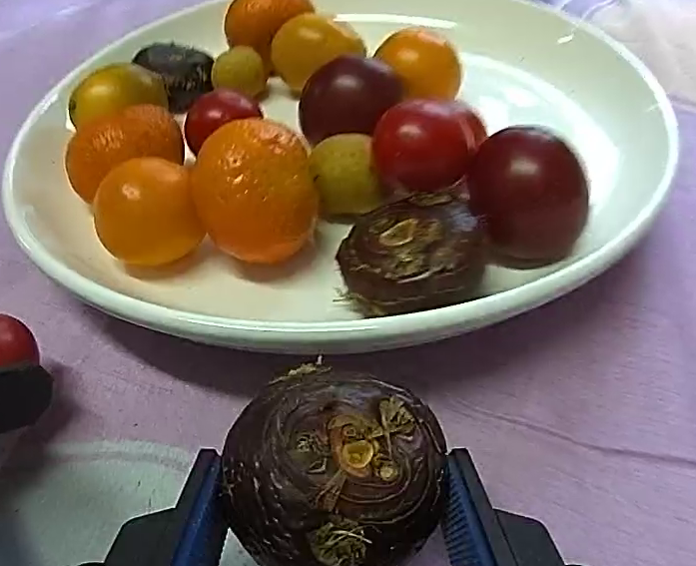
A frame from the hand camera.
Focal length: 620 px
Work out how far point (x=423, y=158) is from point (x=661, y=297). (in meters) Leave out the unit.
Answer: 0.091
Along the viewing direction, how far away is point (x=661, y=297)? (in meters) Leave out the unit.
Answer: 0.183
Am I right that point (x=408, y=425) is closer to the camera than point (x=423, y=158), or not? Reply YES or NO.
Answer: YES
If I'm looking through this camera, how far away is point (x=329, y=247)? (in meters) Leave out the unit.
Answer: 0.195
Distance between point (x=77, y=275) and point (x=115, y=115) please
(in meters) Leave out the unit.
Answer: 0.075
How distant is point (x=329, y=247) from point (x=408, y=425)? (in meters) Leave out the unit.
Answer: 0.093
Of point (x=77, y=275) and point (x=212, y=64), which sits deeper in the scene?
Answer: point (x=212, y=64)
